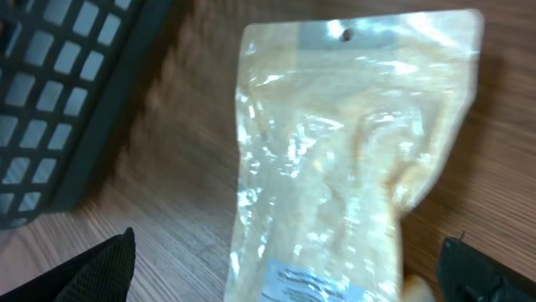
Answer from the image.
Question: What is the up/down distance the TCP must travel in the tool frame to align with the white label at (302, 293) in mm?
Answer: Should be 95 mm down.

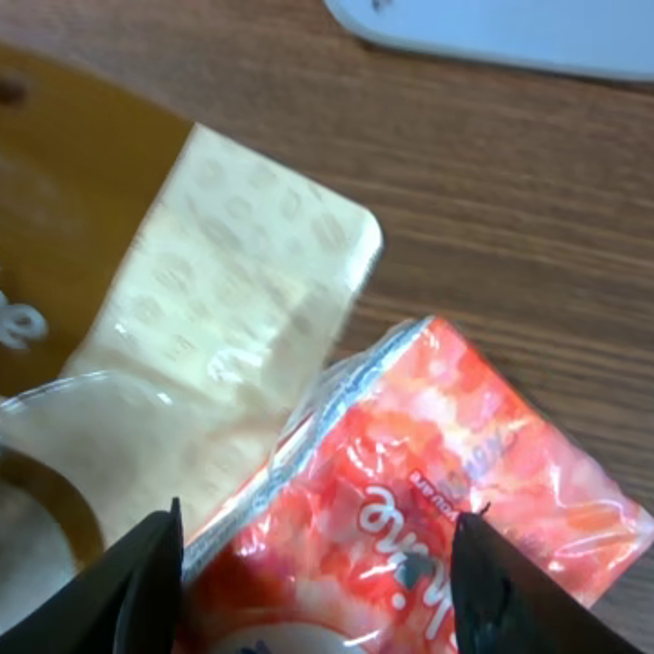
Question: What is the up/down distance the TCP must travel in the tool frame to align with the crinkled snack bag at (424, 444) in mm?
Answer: Should be 17 mm up.

